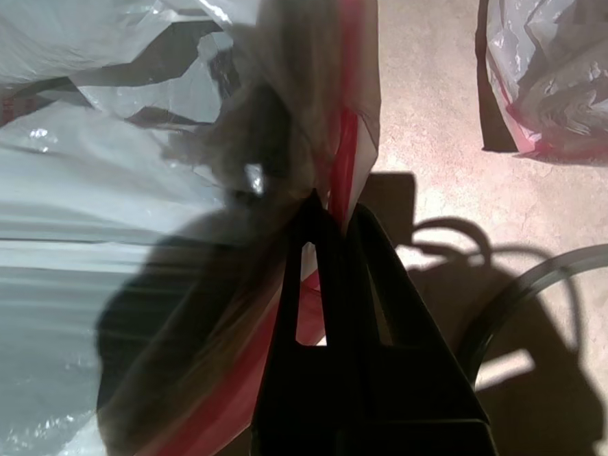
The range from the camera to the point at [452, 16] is 33cm.
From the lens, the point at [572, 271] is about 34cm away.
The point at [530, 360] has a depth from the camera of 35cm.
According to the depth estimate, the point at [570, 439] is 36cm from the camera.
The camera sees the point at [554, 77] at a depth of 25cm.
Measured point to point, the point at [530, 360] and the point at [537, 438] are 7cm apart.
